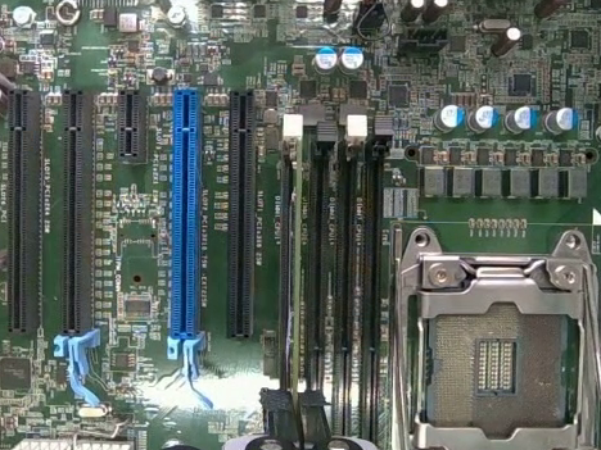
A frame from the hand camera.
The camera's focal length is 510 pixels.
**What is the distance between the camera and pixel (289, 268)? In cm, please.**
19.0 centimeters

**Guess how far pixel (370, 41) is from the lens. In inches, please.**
7.5 inches

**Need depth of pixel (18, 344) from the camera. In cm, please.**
18.9 centimeters

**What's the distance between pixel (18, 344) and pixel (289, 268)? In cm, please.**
10.9 centimeters

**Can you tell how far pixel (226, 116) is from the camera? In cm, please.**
18.9 centimeters

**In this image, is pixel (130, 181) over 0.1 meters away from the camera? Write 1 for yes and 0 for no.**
1

